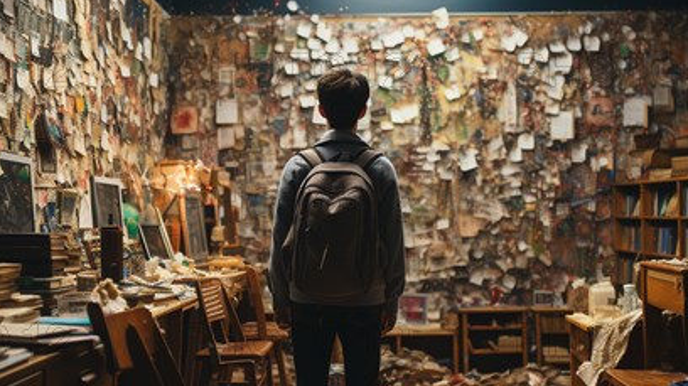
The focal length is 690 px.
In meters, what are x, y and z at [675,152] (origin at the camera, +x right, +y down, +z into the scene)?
(2.54, -0.31, 5.29)

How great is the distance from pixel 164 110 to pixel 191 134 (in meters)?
0.29

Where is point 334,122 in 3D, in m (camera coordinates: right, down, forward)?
(-0.03, -0.24, 2.35)

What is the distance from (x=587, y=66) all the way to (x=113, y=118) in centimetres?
374

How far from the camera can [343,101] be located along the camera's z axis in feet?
7.61

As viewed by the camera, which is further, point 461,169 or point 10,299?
point 461,169

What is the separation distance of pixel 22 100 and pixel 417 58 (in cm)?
336

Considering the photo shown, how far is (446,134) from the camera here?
5671 mm

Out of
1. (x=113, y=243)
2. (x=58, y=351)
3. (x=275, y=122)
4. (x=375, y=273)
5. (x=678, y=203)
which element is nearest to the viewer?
(x=58, y=351)

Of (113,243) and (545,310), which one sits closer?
(113,243)

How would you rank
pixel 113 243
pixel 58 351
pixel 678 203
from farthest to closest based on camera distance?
pixel 678 203
pixel 113 243
pixel 58 351

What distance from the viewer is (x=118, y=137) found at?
444 cm

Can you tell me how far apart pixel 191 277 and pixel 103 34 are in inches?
65.2

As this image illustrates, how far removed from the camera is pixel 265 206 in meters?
5.70

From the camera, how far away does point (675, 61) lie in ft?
18.6

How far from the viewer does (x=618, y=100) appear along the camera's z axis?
5645 mm

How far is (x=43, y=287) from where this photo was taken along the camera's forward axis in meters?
2.47

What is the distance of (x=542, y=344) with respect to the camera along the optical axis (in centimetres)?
543

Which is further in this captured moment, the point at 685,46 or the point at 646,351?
the point at 685,46

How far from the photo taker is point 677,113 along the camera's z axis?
566cm

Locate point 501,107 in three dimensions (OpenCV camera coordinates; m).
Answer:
(1.30, -0.71, 5.68)

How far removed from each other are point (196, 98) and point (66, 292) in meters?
3.37

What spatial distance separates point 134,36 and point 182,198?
1209mm
